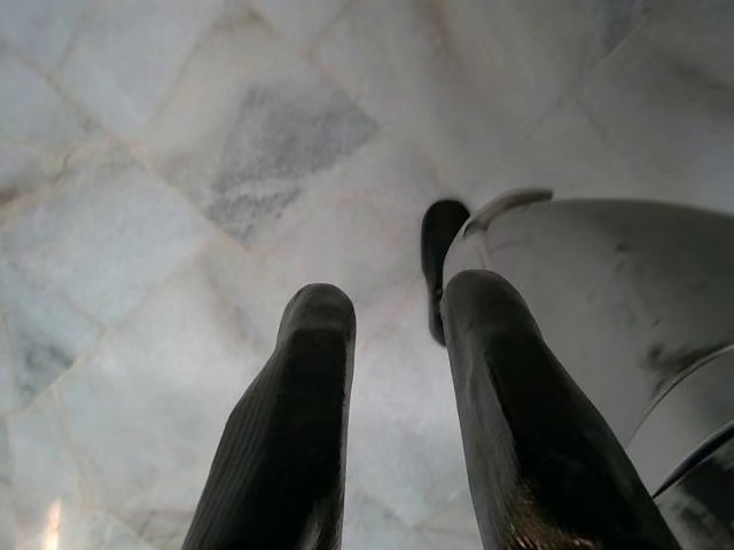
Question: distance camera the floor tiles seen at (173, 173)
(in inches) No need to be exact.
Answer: 25 in.

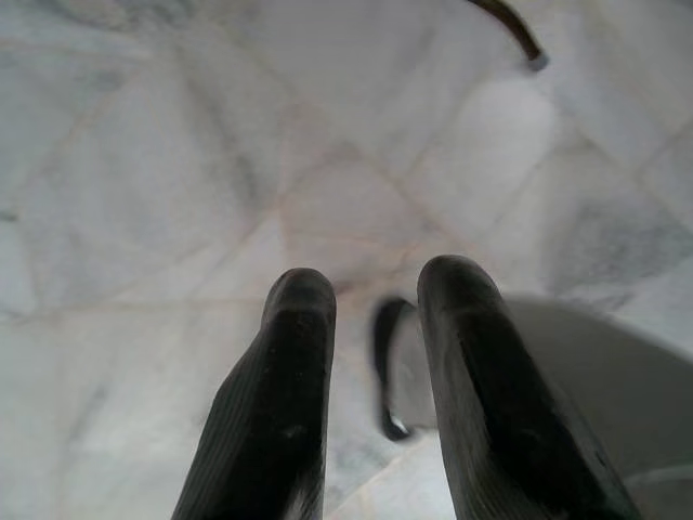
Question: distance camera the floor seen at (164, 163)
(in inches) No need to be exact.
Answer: 27 in.

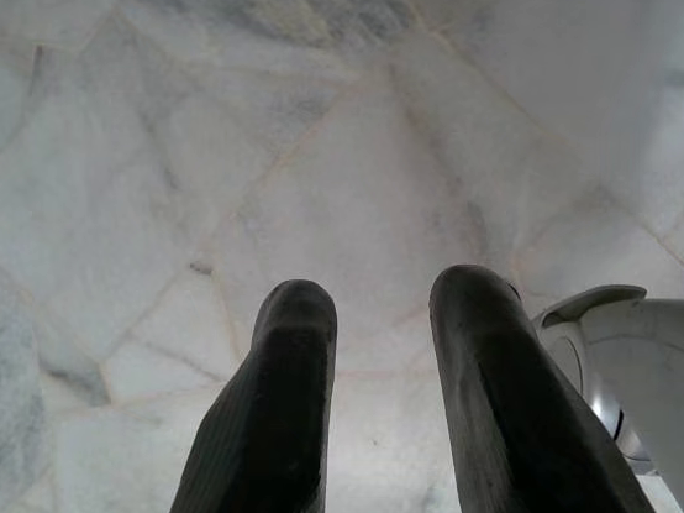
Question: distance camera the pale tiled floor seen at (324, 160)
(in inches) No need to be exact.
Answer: 26 in.

